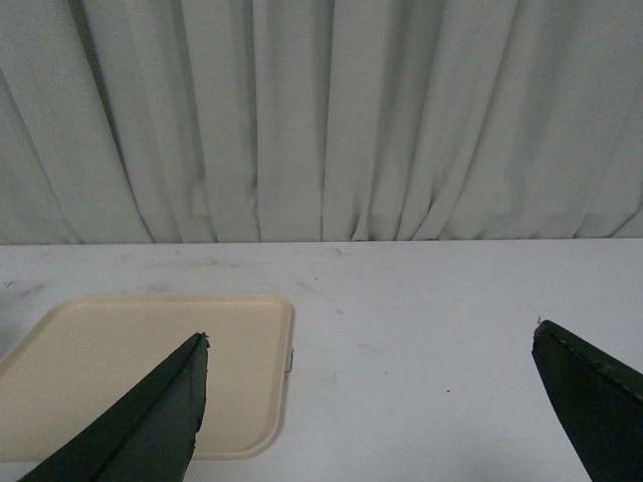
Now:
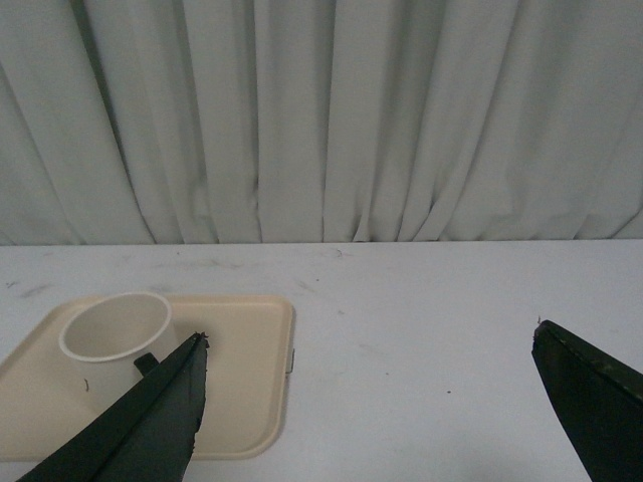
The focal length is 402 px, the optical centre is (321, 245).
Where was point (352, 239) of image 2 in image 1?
[351, 238]
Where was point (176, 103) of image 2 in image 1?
[174, 102]
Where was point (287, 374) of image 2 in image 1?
[286, 373]
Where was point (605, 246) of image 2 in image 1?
[604, 245]
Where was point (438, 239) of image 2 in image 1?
[437, 238]
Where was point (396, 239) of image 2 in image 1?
[395, 238]
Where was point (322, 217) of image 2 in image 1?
[320, 216]
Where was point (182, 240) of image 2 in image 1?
[180, 239]
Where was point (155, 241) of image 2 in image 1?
[153, 240]
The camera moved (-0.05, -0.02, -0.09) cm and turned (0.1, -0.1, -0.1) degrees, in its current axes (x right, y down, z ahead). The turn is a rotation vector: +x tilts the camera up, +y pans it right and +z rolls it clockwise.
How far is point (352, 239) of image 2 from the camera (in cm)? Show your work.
In image 1: (351, 238)
Lens distortion: small
With the camera's turn undone = (351, 238) rotated by (-0.1, 0.1, 0.1) degrees = (352, 239)
Shift in x = 352 − 352 = 0 px, too small to triangulate
Depth ≈ 65.0 cm
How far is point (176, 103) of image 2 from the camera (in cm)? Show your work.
In image 1: (174, 102)
Lens distortion: small
With the camera's turn undone = (174, 102) rotated by (-0.1, 0.1, 0.1) degrees = (175, 103)
Shift in x = 175 − 176 = -1 px, too small to triangulate
Depth ≈ 51.2 cm
